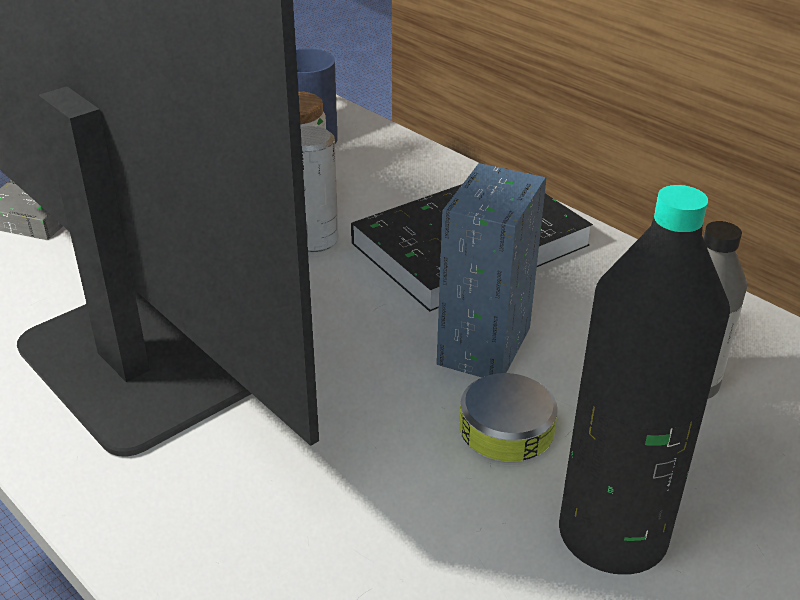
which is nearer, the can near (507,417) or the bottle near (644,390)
bottle
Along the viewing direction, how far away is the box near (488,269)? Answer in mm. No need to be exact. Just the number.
865
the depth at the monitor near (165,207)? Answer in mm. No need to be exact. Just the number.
751
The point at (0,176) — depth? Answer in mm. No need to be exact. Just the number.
2740
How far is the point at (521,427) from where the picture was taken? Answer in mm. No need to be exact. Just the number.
837
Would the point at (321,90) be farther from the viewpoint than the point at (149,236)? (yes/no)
yes
